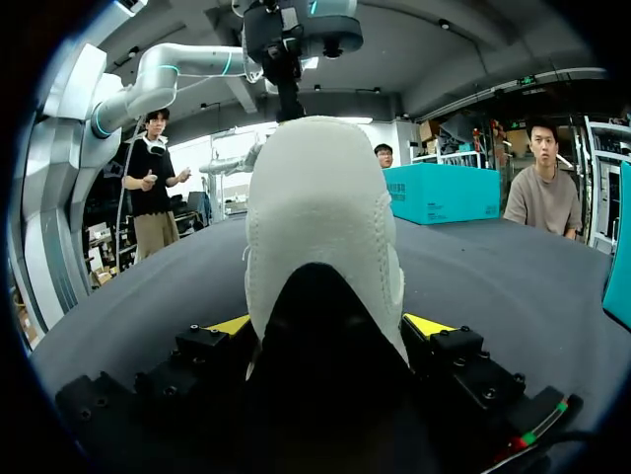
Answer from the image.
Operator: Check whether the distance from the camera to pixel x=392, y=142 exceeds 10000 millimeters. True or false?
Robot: False.
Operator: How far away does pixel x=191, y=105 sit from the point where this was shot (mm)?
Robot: Around 3382 millimeters.
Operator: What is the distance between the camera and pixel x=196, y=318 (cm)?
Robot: The depth is 14.9 centimeters.
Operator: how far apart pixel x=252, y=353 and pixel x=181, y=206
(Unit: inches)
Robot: Looks like 203.4 inches.
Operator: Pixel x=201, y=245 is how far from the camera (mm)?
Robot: Close to 420 millimeters.
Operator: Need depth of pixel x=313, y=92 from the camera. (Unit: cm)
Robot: About 414.2 centimeters from the camera.
